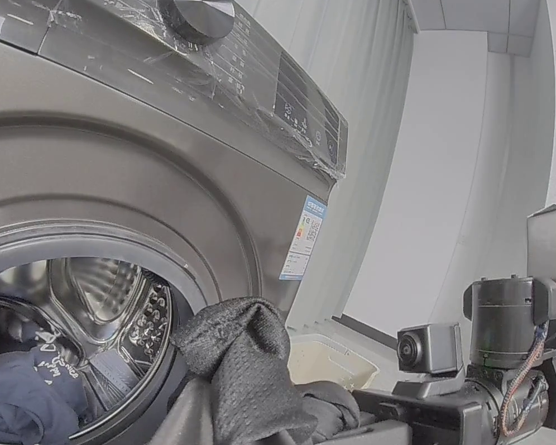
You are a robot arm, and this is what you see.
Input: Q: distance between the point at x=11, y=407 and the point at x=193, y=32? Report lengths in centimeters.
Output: My estimate is 44.3 cm.
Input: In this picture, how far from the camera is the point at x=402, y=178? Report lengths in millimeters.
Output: The depth is 2433 mm.
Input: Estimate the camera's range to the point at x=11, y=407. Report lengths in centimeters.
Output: The point at x=11, y=407 sits about 21.5 cm away.
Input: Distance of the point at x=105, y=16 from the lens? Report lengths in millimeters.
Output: It's 131 mm away.
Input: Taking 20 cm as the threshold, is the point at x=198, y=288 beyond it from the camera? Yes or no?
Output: yes
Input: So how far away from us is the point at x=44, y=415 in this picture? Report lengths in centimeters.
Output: It's 23.4 cm away.
